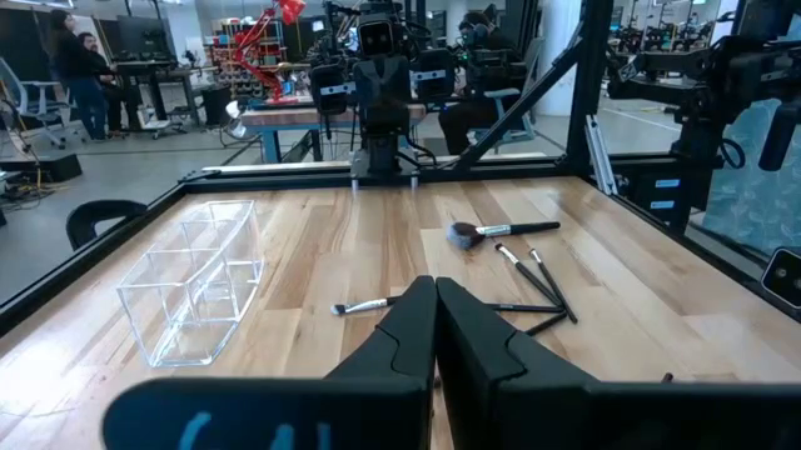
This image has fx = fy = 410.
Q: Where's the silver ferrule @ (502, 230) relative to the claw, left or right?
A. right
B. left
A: A. right
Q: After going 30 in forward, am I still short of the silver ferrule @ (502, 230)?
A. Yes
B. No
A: B. No
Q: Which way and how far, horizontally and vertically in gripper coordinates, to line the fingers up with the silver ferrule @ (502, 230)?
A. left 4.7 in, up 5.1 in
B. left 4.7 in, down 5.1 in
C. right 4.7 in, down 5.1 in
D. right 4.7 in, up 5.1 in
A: C. right 4.7 in, down 5.1 in
